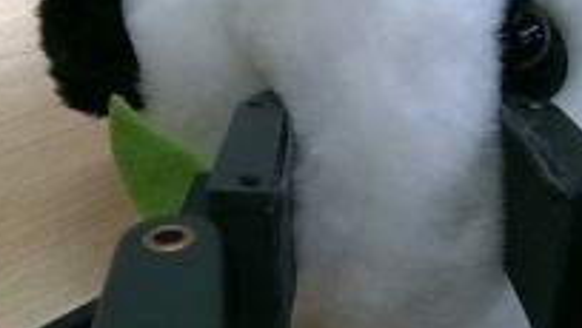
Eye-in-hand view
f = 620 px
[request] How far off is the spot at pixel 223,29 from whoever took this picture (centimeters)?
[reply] Approx. 11.6 cm
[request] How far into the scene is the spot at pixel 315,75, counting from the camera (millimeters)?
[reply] Approx. 101 mm
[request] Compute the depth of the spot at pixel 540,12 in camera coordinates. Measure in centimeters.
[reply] Approx. 10.0 cm
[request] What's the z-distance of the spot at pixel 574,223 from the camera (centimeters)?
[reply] Approx. 7.0 cm
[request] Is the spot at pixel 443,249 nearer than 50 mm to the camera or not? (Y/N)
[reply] N
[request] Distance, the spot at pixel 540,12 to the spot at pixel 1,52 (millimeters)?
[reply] Approx. 155 mm
